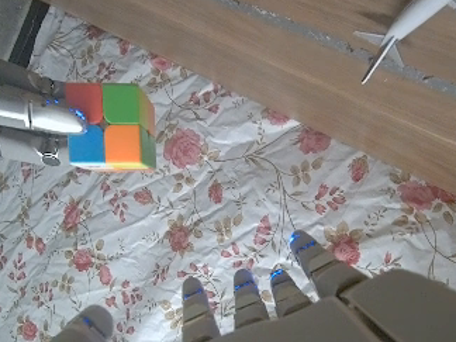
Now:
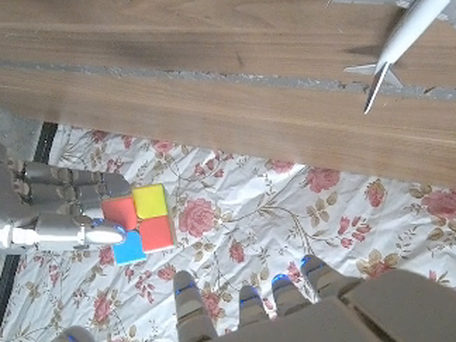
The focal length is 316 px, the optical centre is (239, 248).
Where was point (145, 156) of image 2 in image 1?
[140, 69]
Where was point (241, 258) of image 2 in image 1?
[218, 199]
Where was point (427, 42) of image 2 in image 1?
[435, 27]
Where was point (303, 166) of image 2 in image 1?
[297, 124]
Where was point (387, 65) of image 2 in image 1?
[394, 40]
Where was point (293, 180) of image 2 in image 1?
[285, 135]
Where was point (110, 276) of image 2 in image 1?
[85, 186]
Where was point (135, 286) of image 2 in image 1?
[109, 202]
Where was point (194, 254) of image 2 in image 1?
[174, 184]
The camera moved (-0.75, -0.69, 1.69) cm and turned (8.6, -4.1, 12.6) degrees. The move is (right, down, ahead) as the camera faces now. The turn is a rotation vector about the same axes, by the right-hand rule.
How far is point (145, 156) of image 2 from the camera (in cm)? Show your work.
Same point in image 1: (140, 69)
Lens distortion: small, but non-square pixels can throw off triangulation
Depth by eye ≈ 74.7 cm
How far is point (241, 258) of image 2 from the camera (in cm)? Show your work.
Same point in image 1: (218, 199)
Lens distortion: small
With the camera's turn undone = (218, 199) rotated by (-8.6, 4.1, -12.6) degrees = (236, 250)
Disparity in y = 250 − 258 = -8 px, too small to triangulate
Depth by eye ≈ 63.8 cm
